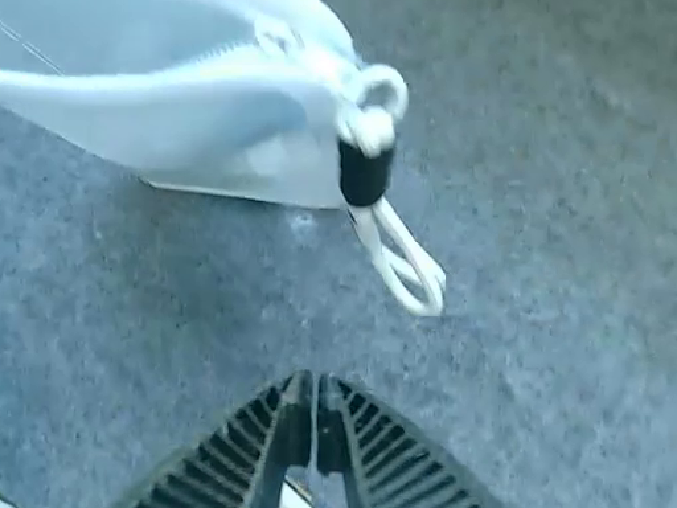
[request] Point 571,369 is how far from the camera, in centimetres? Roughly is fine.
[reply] 31 centimeters
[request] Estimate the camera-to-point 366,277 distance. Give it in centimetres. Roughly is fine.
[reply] 33 centimeters
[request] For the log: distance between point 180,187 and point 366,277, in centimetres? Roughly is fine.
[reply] 12 centimeters
